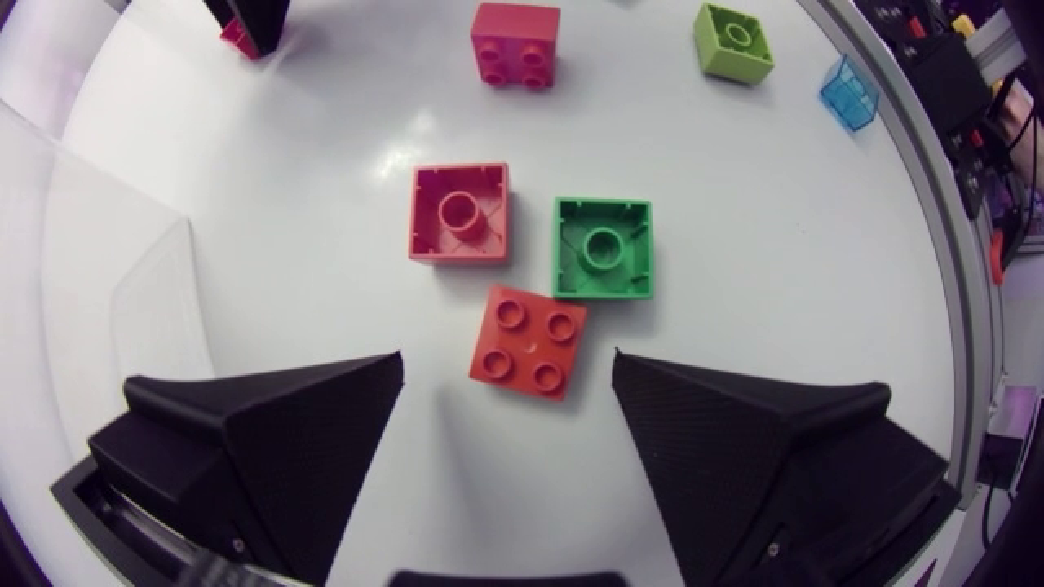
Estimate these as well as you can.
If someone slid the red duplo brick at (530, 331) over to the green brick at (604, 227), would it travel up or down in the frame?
up
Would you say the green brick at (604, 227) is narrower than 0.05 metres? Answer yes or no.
yes
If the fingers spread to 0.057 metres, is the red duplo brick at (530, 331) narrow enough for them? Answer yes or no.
yes
